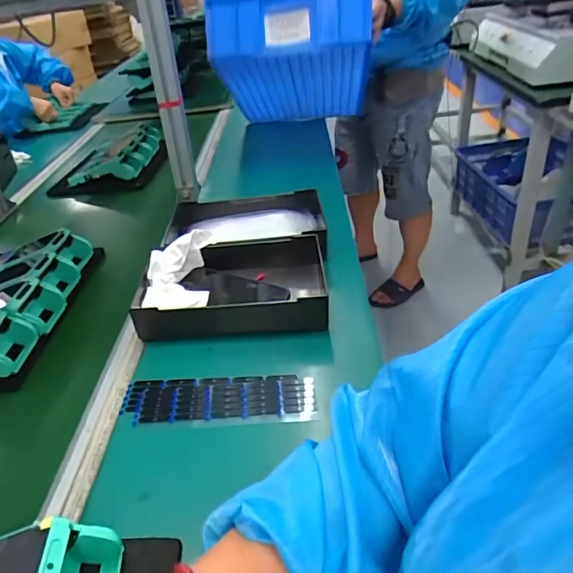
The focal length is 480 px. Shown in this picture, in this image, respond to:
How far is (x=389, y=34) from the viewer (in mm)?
1283

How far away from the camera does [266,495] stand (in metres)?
0.322

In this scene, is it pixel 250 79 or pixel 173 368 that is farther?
pixel 250 79

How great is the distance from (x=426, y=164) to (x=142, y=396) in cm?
130.9

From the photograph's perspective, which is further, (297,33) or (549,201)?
(549,201)

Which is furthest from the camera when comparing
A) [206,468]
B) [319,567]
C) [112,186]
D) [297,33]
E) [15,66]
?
[15,66]

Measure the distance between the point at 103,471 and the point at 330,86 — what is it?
3.105 ft

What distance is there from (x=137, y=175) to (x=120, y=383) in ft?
2.249

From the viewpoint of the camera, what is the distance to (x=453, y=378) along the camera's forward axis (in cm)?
29.7

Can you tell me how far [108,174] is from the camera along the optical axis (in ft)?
3.679

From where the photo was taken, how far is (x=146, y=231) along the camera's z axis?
101.8 centimetres

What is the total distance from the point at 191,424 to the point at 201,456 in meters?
0.043

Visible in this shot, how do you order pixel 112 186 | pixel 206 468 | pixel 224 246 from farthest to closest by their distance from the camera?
pixel 112 186 → pixel 224 246 → pixel 206 468

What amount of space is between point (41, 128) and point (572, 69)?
1772 mm

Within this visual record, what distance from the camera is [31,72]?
1.871 metres

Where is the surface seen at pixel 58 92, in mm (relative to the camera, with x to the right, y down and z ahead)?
(-910, -774, 1816)

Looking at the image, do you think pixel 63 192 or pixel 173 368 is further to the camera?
pixel 63 192

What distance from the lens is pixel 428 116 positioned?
1.513 metres

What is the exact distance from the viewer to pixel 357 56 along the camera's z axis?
40.52 inches

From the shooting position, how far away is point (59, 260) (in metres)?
0.741

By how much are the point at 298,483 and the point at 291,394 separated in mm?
211

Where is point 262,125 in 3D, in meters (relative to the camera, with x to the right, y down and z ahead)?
(-0.077, -0.478, 1.417)

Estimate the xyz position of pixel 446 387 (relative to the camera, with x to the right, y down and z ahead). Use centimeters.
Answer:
(9.3, 5.9, 29.6)
